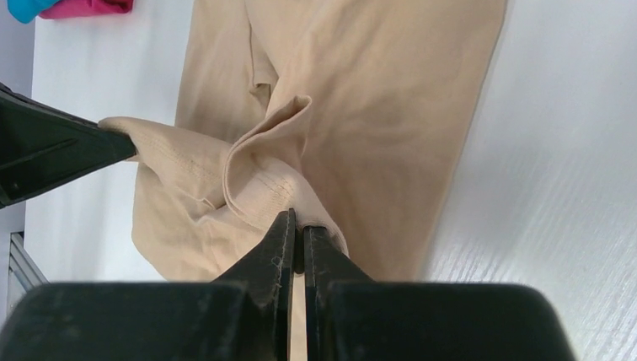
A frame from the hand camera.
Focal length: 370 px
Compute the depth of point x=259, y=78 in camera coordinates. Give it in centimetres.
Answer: 25.8 cm
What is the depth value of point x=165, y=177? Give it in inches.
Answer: 9.8 in
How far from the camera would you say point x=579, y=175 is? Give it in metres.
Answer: 0.172 m
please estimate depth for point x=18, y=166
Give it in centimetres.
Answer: 22.2 cm
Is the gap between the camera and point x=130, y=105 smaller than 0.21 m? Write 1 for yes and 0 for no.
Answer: 0
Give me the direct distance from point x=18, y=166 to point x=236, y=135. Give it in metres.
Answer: 0.143 m
